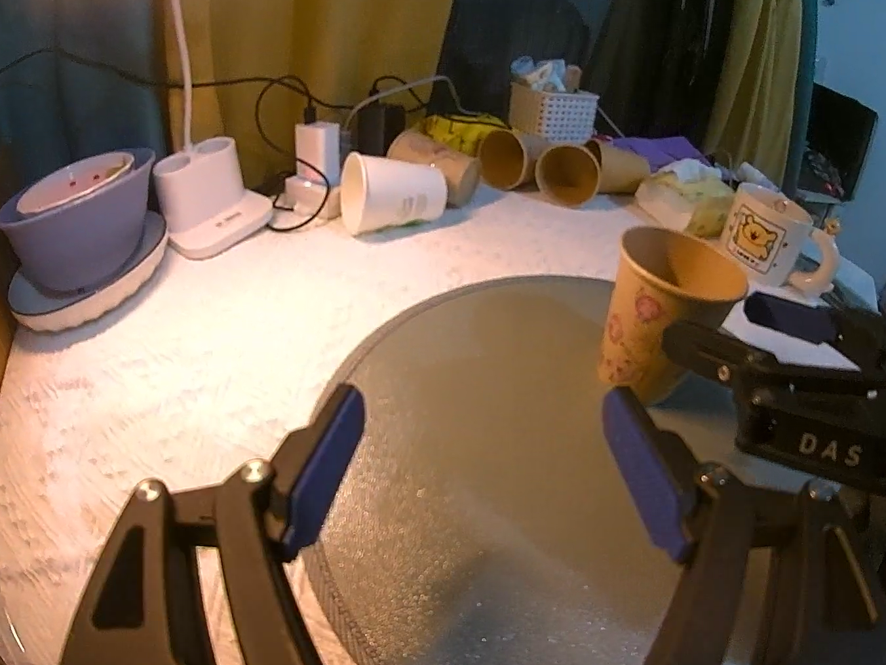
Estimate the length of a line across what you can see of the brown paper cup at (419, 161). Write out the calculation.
Actual span ≈ 10.0 cm
Opposite edges: (389, 147), (476, 188)
Apparent span = √((476 - 389)² + (188 - 147)²) = 96 px
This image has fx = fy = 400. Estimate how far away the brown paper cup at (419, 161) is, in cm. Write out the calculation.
Distance from the camera = focal length · actual span / apparent span = 400 · 10.0 / 96 = 41.7 cm
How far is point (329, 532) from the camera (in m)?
0.135
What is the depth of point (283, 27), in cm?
31.5
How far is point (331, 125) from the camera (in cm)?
35.2
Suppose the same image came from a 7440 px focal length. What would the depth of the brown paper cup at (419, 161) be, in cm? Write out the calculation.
Distance from the camera = focal length · actual span / apparent span = 7440 · 10.0 / 96 = 775.0 cm
